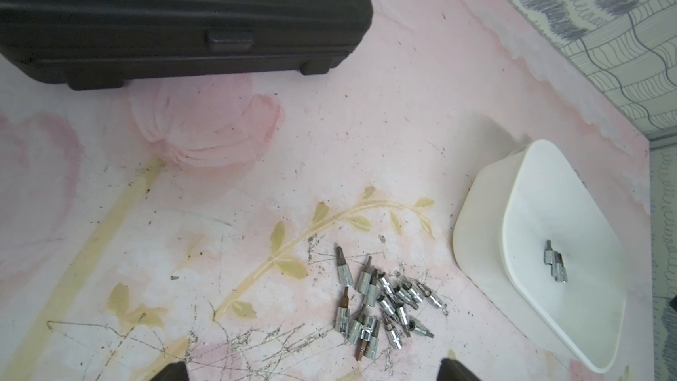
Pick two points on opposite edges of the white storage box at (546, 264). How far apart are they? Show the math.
Actual size: about 25.4 cm
Edges: (484, 168), (611, 363)
Size in the image = sqrt((611 - 484)^2 + (363 - 168)^2) = 233 px
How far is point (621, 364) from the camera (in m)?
0.45
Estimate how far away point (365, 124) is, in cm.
26.8
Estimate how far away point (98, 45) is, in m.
0.14
